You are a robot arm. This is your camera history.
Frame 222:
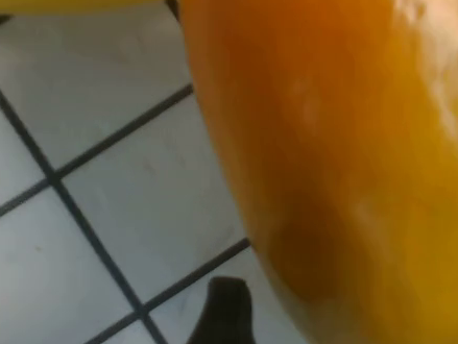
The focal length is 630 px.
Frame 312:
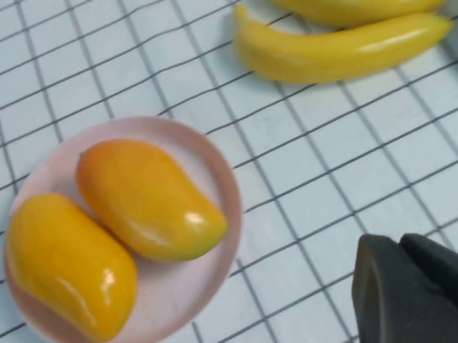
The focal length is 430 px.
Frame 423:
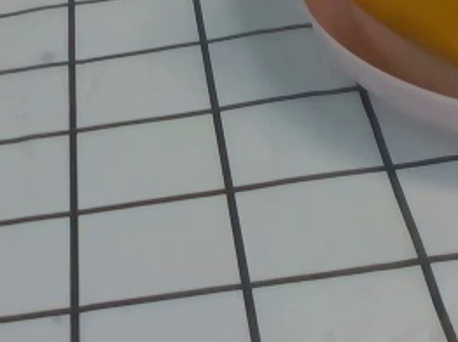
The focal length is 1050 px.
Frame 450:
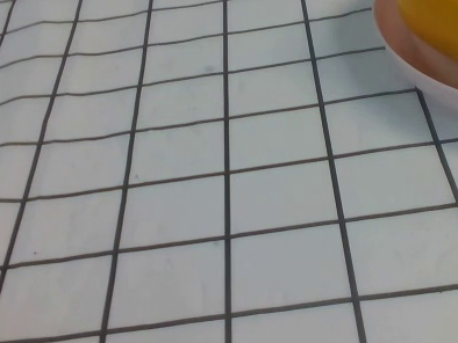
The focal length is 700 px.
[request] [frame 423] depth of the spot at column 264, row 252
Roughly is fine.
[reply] 30 cm
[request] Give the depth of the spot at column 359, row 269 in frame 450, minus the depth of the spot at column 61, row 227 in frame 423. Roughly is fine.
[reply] -5 cm
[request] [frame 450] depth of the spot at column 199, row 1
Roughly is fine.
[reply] 44 cm
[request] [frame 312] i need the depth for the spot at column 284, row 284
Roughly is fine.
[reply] 31 cm
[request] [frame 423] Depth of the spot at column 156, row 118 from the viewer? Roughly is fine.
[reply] 35 cm
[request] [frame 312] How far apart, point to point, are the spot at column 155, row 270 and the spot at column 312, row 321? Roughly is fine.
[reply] 12 cm
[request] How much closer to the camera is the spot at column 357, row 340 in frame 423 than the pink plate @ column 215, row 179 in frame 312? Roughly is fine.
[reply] 7 cm
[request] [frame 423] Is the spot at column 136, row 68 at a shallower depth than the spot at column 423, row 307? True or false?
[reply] false
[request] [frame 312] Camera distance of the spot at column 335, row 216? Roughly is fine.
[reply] 33 cm
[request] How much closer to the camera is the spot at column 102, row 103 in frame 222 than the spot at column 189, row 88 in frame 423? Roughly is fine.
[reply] 21 cm
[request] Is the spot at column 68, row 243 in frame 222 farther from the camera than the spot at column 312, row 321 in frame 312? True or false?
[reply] false
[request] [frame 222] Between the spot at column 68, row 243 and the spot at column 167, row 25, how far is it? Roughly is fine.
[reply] 6 cm
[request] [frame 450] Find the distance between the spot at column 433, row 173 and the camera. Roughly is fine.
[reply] 29 cm
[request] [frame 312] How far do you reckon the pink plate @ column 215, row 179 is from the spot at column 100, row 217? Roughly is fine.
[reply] 9 cm
